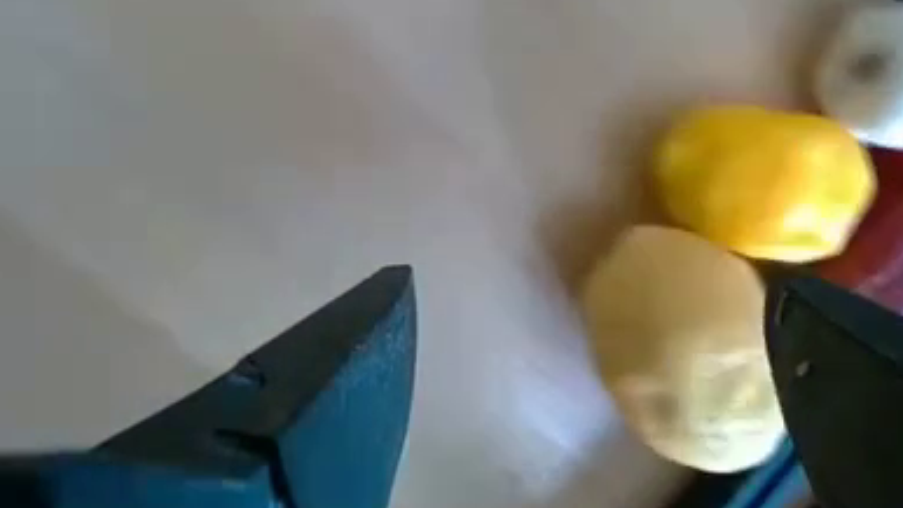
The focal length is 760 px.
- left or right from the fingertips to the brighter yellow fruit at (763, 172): right
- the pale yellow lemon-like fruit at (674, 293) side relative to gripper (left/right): right
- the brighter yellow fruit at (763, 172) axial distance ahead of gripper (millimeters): 106
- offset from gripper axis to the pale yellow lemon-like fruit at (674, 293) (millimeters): 32 to the right; 48 down
